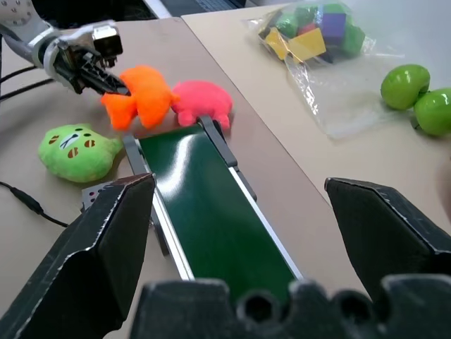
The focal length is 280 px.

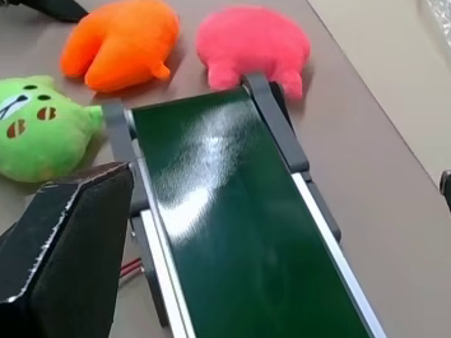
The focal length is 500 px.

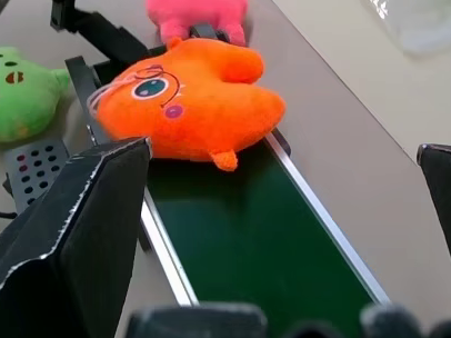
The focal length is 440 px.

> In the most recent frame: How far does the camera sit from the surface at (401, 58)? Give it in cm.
Measured from the camera, the surface at (401, 58) is 41.7 cm away.
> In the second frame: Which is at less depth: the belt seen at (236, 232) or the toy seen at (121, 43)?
Checking the belt seen at (236, 232) against the toy seen at (121, 43), the one with less depth is the belt.
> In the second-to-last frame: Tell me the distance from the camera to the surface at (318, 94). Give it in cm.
The picture puts the surface at (318, 94) at a depth of 43.2 cm.
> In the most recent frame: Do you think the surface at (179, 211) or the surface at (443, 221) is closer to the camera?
Between the surface at (443, 221) and the surface at (179, 211), the nearer to the camera turns out to be the surface at (443, 221).
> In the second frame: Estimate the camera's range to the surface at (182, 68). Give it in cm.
Relative to the camera, the surface at (182, 68) sits at a depth of 44.3 cm.
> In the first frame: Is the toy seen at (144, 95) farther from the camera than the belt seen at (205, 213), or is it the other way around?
Comparing how far the toy seen at (144, 95) and the belt seen at (205, 213) are from the camera, the farther is the toy.
